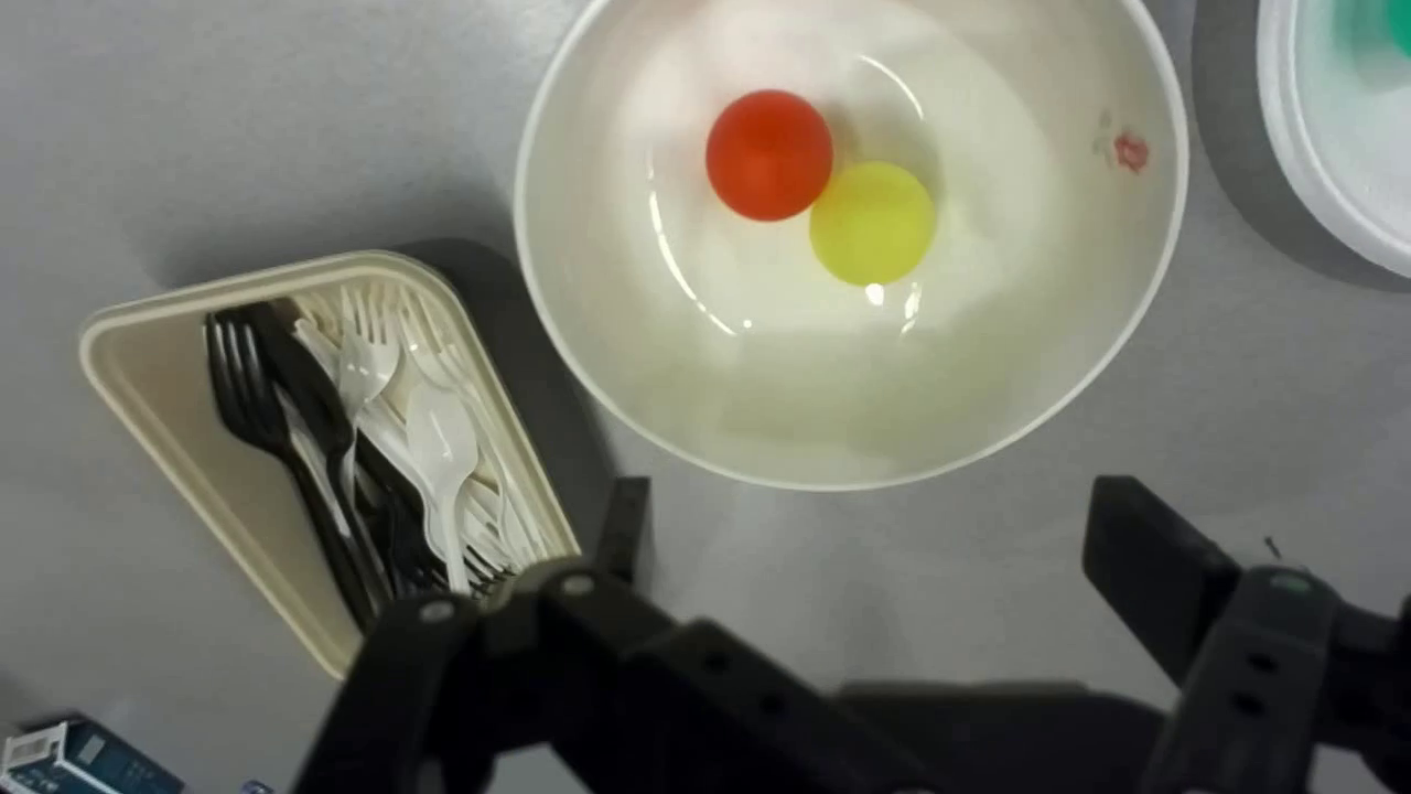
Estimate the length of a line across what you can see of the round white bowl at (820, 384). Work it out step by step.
Actual size ≈ 18.1 cm
Edges: (518, 245), (1173, 245)
Size in pixels = 1173 − 518 = 655 px
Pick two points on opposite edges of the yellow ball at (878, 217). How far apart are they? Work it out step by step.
Actual size ≈ 3.9 cm
Edges: (827, 269), (916, 180)
Size in pixels = √((916 − 827)² + (269 − 180)²) = 126 px
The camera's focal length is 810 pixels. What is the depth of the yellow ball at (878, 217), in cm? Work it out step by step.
Distance from the camera = focal length × actual size ÷ size in pixels = 810 × 3.9 ÷ 126 = 25.1 cm
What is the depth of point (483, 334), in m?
0.343
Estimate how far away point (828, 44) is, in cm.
25.6
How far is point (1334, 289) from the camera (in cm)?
30.7
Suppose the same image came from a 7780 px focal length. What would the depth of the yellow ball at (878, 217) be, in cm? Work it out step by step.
Distance from the camera = focal length × actual size ÷ size in pixels = 7780 × 3.9 ÷ 126 = 240.8 cm
